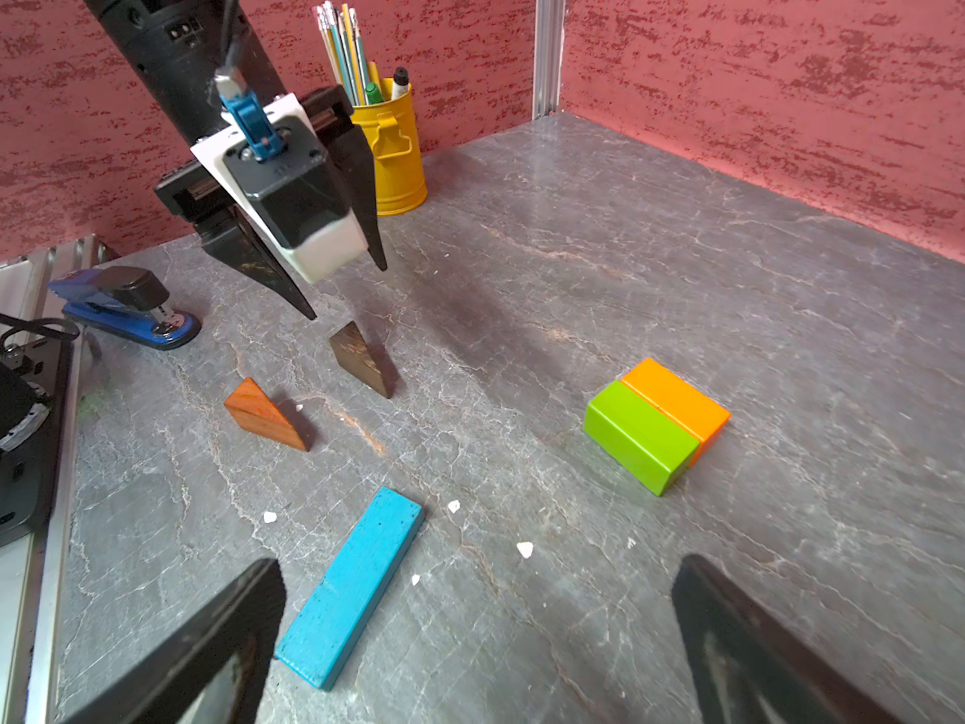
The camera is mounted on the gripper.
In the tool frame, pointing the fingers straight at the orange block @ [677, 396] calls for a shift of 13 centimeters right and 5 centimeters down.
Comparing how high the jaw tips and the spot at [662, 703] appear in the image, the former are higher.
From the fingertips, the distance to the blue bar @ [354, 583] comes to 15 centimeters.
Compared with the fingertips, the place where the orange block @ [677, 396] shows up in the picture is higher.
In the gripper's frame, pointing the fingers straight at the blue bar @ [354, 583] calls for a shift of 6 centimeters left and 11 centimeters down.
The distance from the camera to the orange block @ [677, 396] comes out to 26 centimeters.
